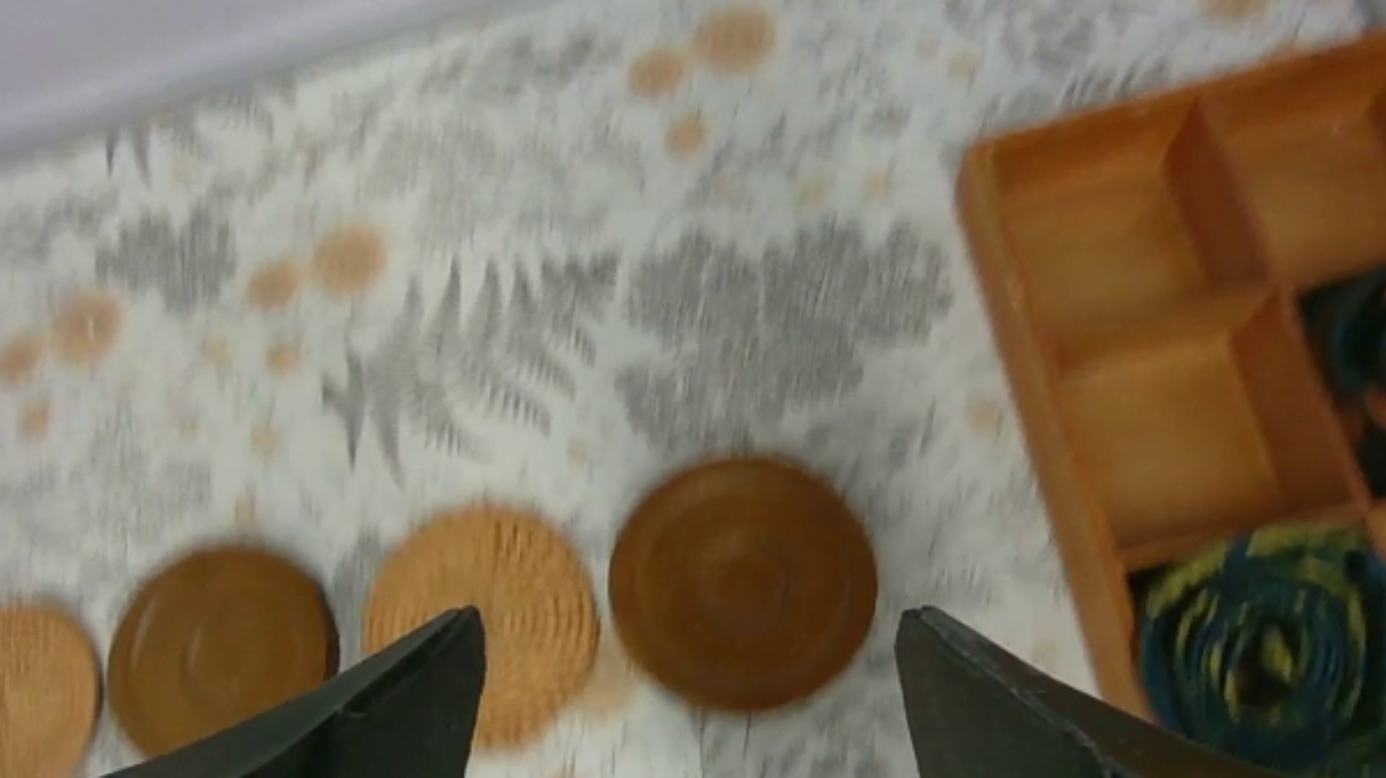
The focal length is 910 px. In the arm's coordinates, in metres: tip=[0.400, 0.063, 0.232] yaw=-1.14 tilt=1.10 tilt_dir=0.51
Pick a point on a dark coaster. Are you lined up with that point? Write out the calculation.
Dark coaster: pixel (744, 564)
Spot straight below the gripper: (791, 682)
Gap right in the image ~ -0.017 m
Gap up in the image ~ 0.047 m
Image right, in the arm's axes = (cos(yaw), sin(yaw)) = (cos(-1.14), sin(-1.14)) = (0.418, -0.909)
Image up, in the arm's axes = (-sin(yaw), cos(yaw)) = (0.909, 0.418)
Move = gap right * image right + gap up * image up = -0.017 * (0.418, -0.909) + 0.047 * (0.909, 0.418) = (0.036, 0.035) m
Goal = tip + move = (0.400, 0.063) + (0.036, 0.035) = (0.436, 0.098) m
Distance to move = sqrt(0.036**2 + 0.035**2) = 0.050 m
Lined up (within 0.02 m)? 0.050 >= 0.02, so no
